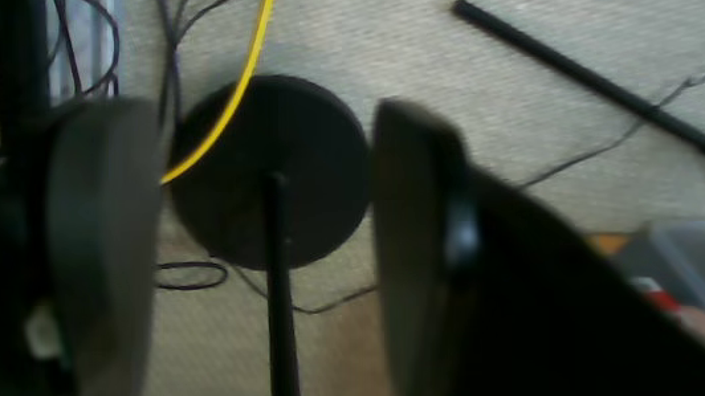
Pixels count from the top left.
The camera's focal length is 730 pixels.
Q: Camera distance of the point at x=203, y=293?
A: about 0.84 meters
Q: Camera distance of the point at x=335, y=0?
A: about 0.70 meters
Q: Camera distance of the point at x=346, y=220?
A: about 0.79 meters
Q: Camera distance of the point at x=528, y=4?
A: about 0.73 meters
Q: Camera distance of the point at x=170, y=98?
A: about 0.72 meters
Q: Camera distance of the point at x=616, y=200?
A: about 0.84 meters
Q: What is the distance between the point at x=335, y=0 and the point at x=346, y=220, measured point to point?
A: about 0.23 meters
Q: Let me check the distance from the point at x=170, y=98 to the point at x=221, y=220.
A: about 0.14 meters
